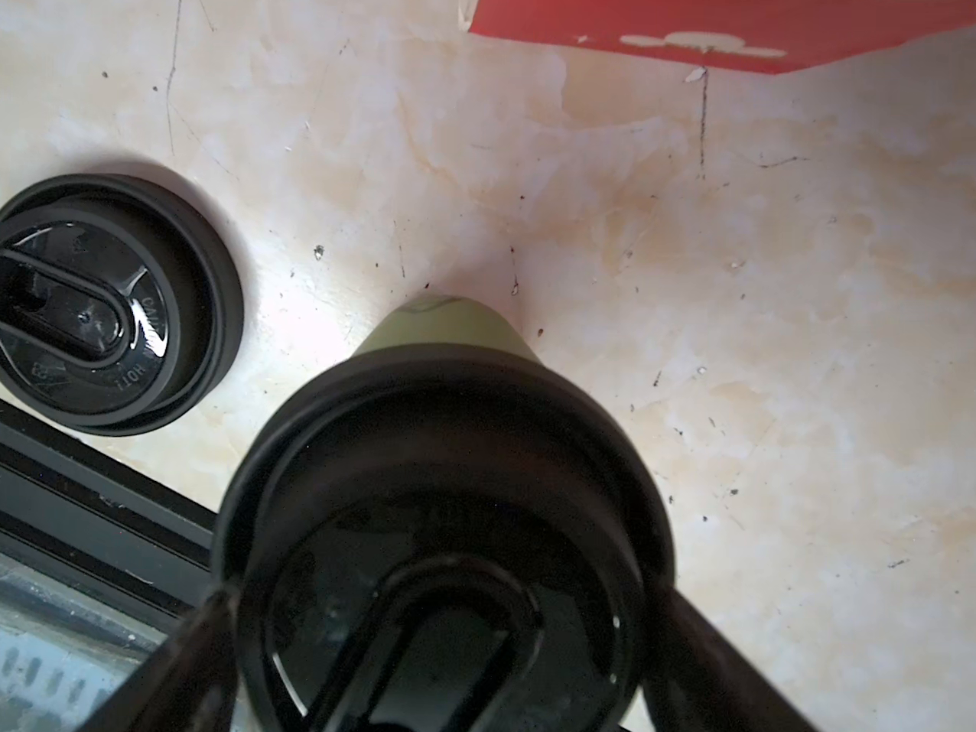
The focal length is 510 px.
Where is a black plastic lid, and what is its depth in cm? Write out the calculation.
Position in the image: (99, 283)
Edge pixels: (13, 392), (194, 210)
Size in the image = √((194 − 13)² + (392 − 210)²) = 257 px
True size ≈ 8.5 cm
Depth = focal length × true size / size in the image = 510 × 8.5 / 257 = 16.9 cm
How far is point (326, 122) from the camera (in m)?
0.18
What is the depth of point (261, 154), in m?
0.19
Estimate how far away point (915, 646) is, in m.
0.23
